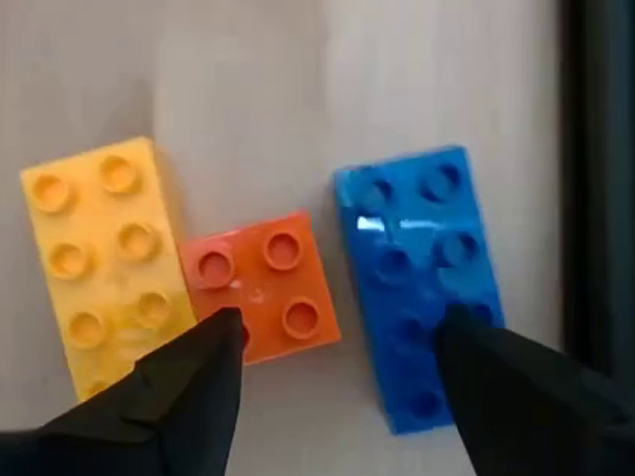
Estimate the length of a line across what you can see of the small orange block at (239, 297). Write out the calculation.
Physical size: about 2.9 cm
Edges: (194, 309), (324, 275)
Size in pixels = sqrt((324 - 194)^2 + (309 - 275)^2) = 134 px
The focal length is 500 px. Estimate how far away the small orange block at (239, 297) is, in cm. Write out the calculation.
Depth = focal length * physical size / size in pixels = 500 * 2.9 / 134 = 10.8 cm
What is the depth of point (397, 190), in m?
0.106
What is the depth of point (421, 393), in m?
0.106
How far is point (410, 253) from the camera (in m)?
0.106
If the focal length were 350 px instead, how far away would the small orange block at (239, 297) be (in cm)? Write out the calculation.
Depth = focal length * physical size / size in pixels = 350 * 2.9 / 134 = 7.6 cm
